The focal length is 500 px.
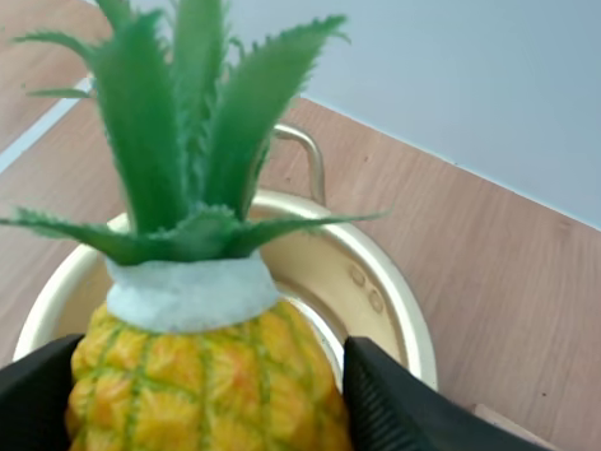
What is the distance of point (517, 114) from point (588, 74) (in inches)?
1.70

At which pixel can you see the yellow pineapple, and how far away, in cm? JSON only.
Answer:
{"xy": [206, 405], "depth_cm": 8.5}

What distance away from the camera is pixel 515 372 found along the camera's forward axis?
0.272 metres

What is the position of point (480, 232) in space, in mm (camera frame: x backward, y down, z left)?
(-315, 4, -112)

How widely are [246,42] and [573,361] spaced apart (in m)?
0.287

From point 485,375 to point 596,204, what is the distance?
128 mm

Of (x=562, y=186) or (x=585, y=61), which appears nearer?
(x=585, y=61)

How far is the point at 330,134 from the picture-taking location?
34.7cm

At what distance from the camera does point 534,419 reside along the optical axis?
0.260m

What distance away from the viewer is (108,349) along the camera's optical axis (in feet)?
0.308

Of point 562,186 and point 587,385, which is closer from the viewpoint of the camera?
point 587,385

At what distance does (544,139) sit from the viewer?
29.0cm

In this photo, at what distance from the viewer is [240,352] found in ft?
0.303

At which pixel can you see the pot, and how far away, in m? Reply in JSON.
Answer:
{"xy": [385, 297], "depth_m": 0.211}

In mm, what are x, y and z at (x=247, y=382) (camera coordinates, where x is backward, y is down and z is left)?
(-89, 28, 10)

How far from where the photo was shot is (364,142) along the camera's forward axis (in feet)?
1.135

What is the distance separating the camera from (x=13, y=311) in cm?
26.7

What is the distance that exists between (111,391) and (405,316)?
140 mm

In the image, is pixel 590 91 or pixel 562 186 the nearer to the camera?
pixel 590 91
